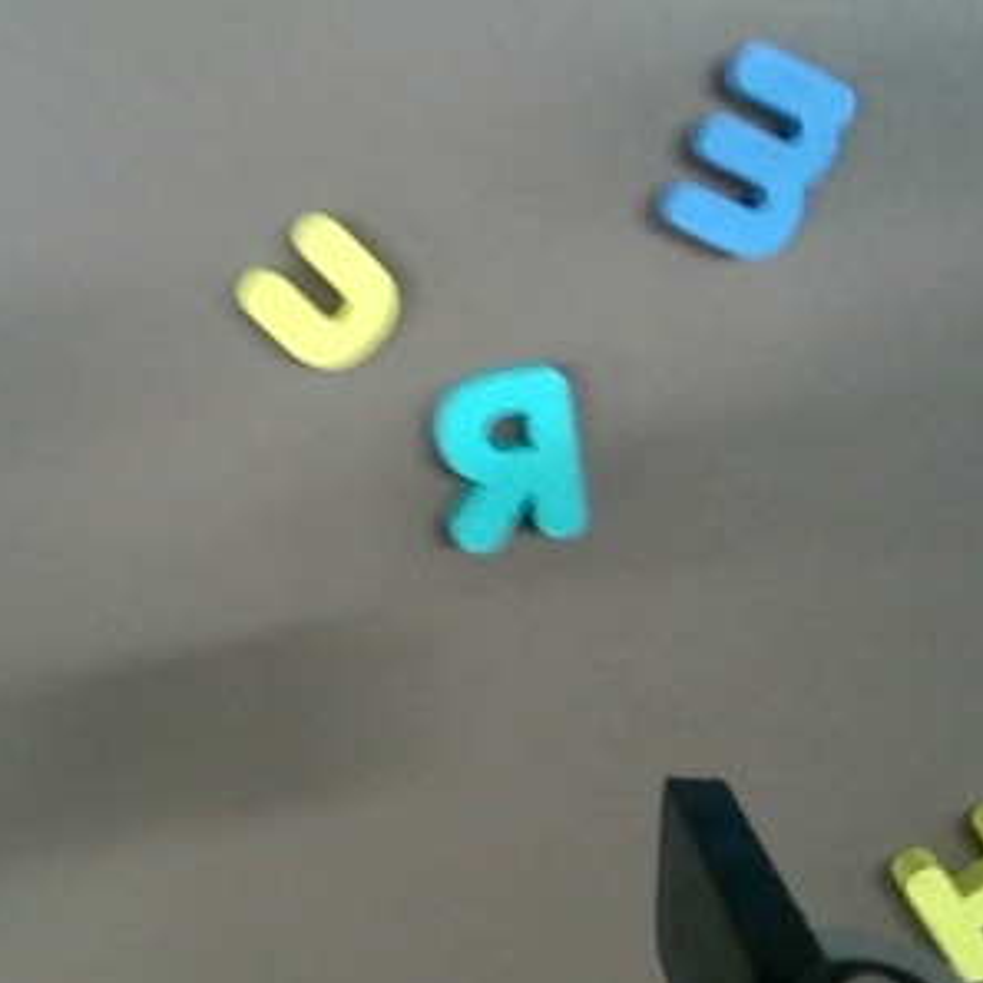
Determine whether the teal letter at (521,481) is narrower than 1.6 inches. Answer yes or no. Yes
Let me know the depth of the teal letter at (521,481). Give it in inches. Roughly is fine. Close to 10 inches.
